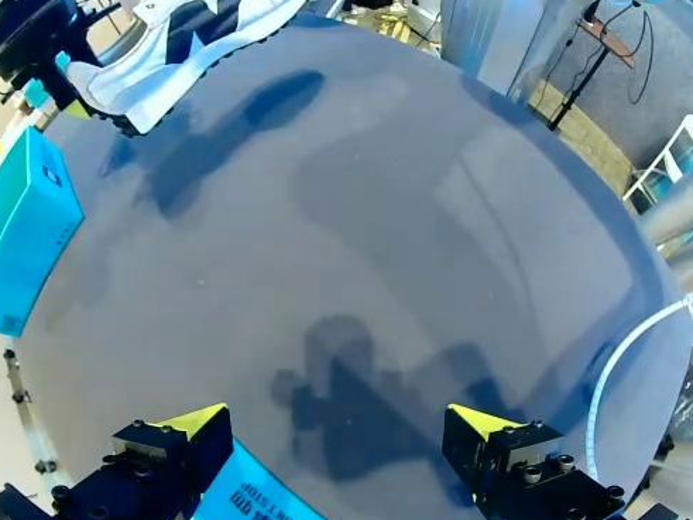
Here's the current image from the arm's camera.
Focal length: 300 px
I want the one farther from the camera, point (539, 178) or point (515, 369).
point (539, 178)

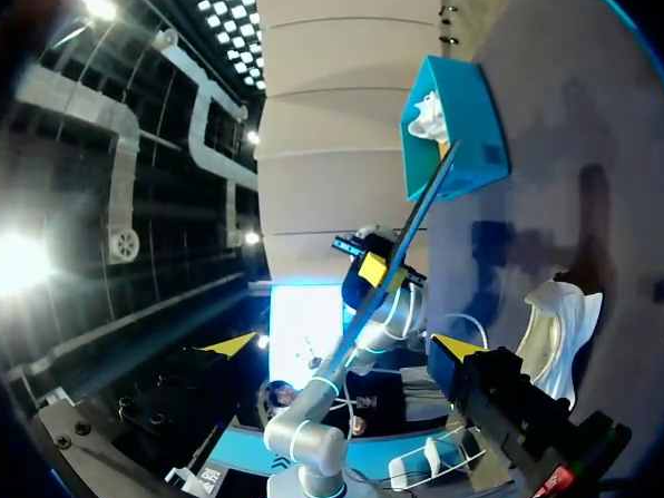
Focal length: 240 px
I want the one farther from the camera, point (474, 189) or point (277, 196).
point (277, 196)

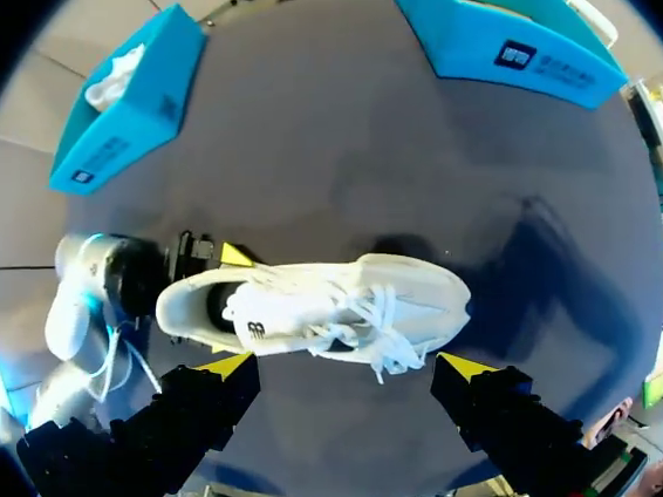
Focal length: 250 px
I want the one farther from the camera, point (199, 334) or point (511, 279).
point (511, 279)

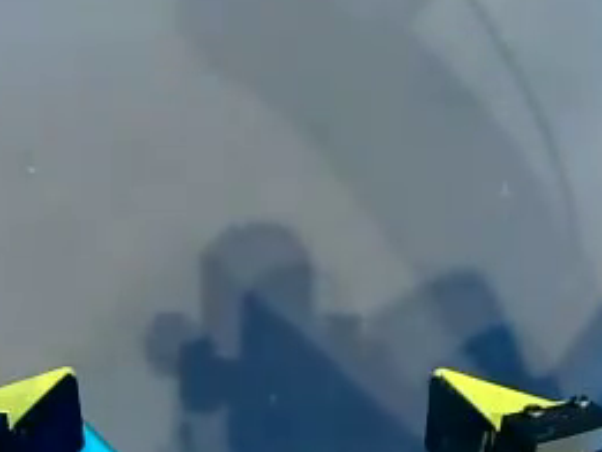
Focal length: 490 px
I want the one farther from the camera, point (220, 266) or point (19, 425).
point (220, 266)

